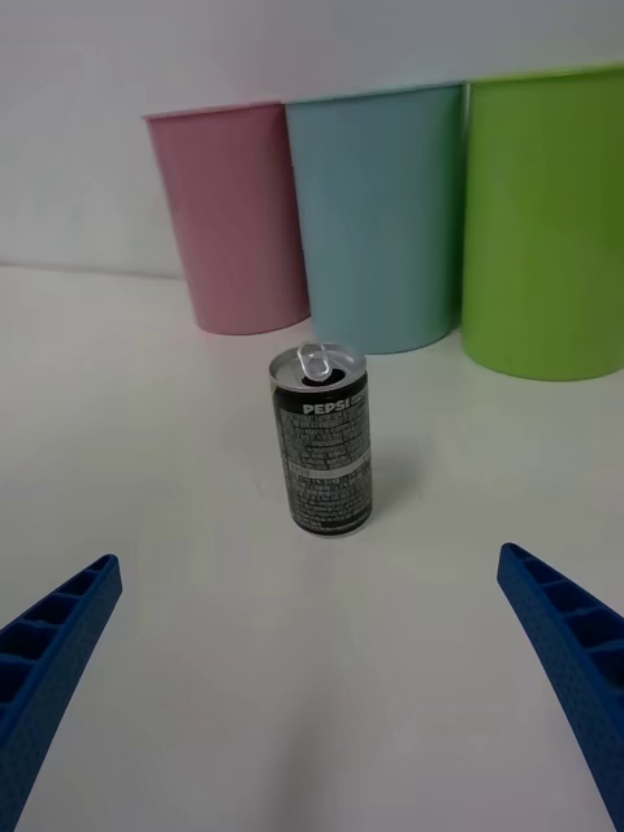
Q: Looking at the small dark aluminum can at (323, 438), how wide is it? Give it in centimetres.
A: 5.0 centimetres
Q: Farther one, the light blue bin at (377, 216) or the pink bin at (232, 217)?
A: the pink bin
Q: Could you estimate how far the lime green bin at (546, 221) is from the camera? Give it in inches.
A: 14.4 inches
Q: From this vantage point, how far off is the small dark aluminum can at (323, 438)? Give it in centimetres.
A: 26.4 centimetres
